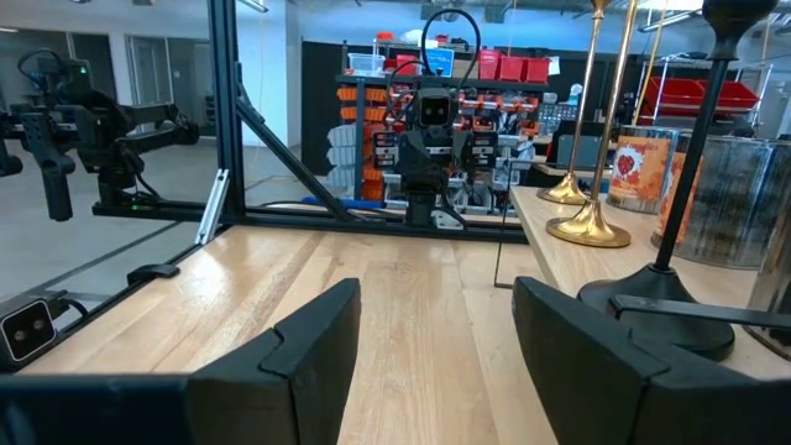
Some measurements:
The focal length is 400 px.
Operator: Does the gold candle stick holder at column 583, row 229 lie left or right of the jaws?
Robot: The answer is right.
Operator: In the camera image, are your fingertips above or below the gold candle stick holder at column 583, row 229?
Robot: In the camera image, the fingertips are below the gold candle stick holder at column 583, row 229.
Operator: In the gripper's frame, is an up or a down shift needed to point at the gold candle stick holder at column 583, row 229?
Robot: It's down in the gripper's frame.
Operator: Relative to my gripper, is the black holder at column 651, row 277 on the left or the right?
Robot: Right, that's it.
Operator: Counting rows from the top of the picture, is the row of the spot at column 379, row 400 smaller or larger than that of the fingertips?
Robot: The row number is larger for the spot at column 379, row 400.
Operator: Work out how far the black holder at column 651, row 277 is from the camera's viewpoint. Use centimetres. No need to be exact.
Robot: I'd say 20 centimeters.
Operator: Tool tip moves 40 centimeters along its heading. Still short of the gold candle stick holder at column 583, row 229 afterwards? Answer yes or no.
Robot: No.
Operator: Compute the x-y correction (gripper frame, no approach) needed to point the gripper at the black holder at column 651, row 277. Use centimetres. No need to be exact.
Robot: Move 12 centimeters to the right and 4 centimeters down.
